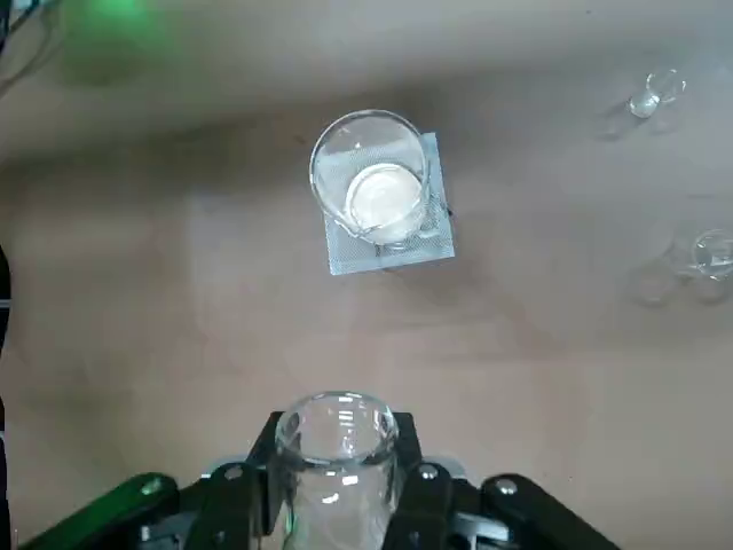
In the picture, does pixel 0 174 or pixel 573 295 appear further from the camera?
pixel 0 174

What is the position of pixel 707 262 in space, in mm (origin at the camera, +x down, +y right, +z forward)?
(-16, 395, 513)

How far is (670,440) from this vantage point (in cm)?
51.3

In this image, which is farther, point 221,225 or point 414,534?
point 221,225

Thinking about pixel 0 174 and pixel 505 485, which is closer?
pixel 505 485

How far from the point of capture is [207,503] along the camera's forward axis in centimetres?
9.4

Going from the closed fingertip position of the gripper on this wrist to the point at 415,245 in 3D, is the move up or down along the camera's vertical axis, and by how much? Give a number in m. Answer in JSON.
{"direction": "up", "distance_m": 0.085}

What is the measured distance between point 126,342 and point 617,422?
66.1cm

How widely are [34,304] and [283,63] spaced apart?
516mm

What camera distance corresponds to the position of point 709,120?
51.7 cm

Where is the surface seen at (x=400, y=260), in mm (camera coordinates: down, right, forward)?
(-16, 32, 441)

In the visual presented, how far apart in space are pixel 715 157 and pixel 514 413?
15.05 inches

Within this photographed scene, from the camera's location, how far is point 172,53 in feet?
2.099

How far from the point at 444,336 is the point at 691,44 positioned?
0.455 m

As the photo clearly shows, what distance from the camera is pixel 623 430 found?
52.2 cm

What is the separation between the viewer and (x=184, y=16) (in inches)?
25.12

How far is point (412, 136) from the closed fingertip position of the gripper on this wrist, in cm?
24.5

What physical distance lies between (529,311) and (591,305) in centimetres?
7.2

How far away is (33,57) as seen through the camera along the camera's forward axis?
26.74 inches

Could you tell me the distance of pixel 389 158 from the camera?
0.448 meters

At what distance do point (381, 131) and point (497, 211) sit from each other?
266 mm

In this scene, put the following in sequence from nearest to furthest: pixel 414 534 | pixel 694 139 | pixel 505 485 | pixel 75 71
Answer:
1. pixel 414 534
2. pixel 505 485
3. pixel 694 139
4. pixel 75 71

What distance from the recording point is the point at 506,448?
21.42 inches

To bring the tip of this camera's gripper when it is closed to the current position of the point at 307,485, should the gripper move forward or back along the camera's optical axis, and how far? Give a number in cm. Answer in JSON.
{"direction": "back", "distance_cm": 3.2}

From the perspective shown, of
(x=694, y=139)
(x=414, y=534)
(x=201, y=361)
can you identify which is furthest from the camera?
(x=201, y=361)

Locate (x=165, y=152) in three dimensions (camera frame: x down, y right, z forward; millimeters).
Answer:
(-179, -292, 636)

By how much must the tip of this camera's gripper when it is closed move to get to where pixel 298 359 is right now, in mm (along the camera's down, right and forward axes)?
(55, -85, 437)
